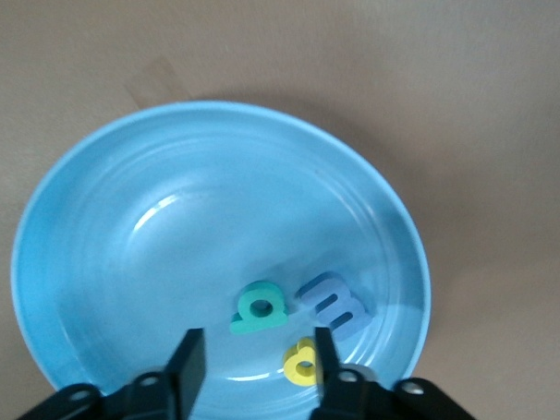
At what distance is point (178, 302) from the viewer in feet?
0.624

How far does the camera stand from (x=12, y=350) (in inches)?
8.20

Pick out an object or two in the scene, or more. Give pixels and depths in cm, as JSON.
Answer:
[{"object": "plate", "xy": [168, 216], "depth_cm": 17.6}]

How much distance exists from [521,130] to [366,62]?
0.259 feet

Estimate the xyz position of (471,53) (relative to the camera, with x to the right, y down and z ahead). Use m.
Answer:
(0.083, -0.068, 0.154)

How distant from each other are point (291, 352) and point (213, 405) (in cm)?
6.0

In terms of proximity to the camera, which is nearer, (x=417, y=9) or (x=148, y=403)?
(x=148, y=403)

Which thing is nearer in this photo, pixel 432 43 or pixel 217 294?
pixel 432 43

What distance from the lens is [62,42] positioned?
0.157 m

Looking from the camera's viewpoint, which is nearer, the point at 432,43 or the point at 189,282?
the point at 432,43

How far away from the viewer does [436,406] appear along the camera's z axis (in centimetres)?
9.7

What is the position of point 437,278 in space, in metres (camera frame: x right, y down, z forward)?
(0.083, 0.036, 0.186)

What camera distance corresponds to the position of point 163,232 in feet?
0.585

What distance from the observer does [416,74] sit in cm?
15.7

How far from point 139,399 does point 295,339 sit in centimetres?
10.4

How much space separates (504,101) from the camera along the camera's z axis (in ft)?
0.523

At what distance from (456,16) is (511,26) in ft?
0.079

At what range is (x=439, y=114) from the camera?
162 millimetres
